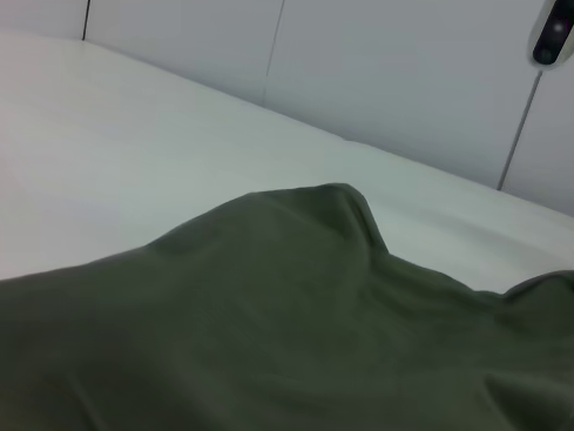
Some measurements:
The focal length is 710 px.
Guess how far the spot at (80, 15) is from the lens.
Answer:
Approx. 124.5cm.
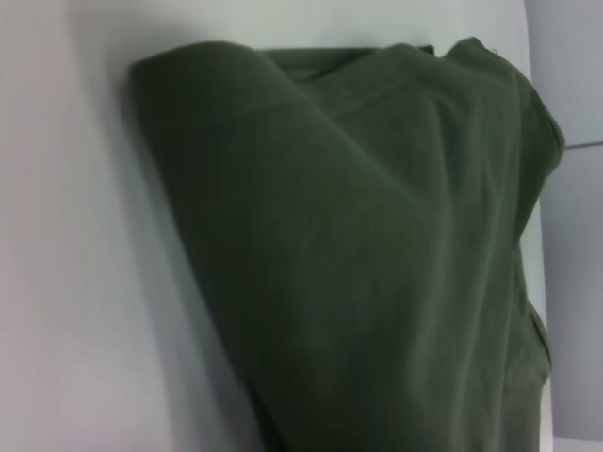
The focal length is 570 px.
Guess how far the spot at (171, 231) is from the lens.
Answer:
Approx. 14.8cm.
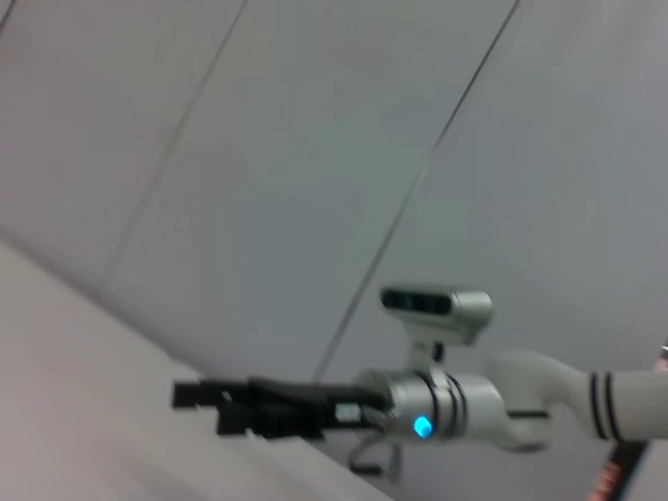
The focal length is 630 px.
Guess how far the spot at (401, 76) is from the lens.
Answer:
Approx. 94.3cm.
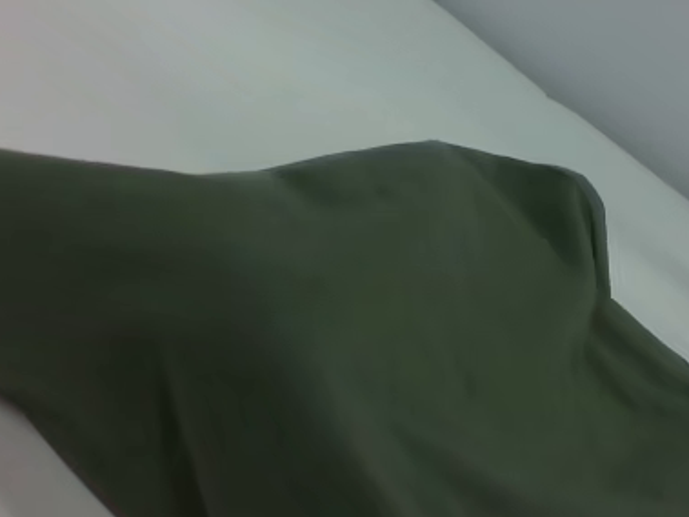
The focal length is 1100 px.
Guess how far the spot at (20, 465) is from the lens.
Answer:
Approx. 23.3cm.
